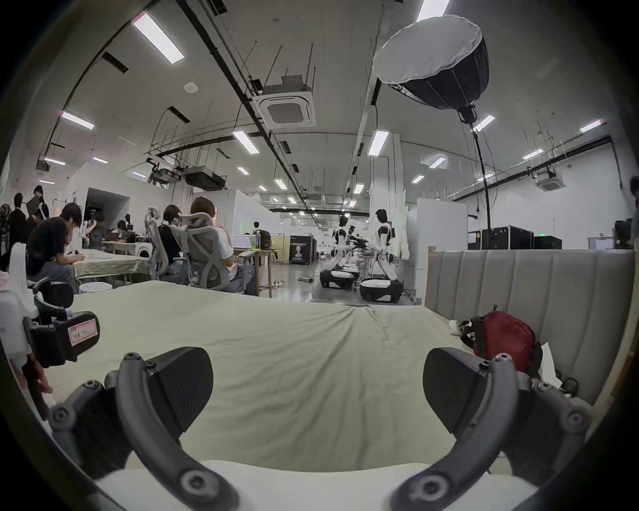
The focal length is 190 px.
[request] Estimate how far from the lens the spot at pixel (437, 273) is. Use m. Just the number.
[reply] 0.94
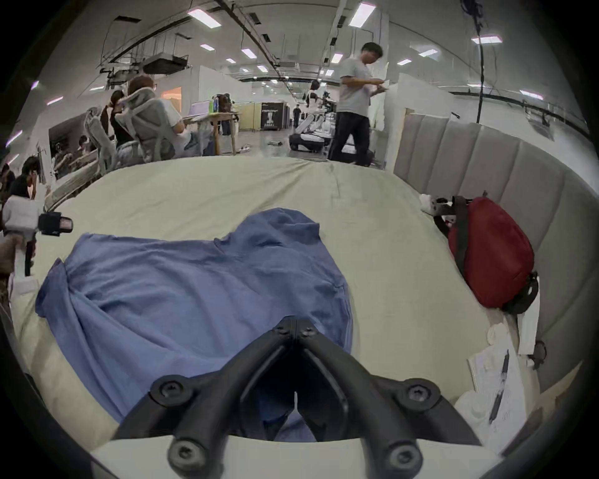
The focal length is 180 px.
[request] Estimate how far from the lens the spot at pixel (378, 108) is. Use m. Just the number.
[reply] 2.49
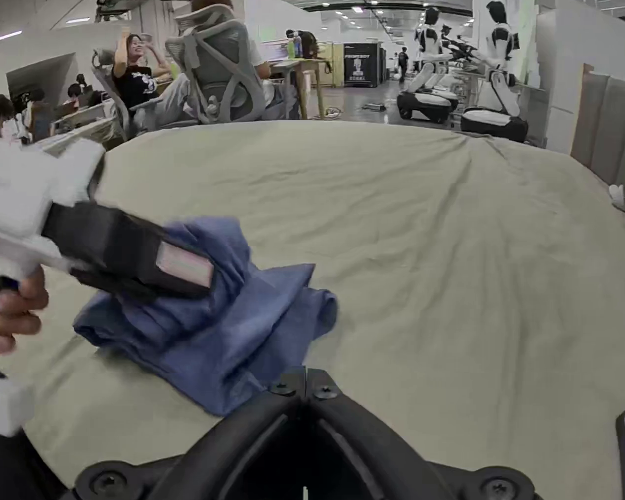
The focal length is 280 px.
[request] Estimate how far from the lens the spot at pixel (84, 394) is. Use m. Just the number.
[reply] 0.18
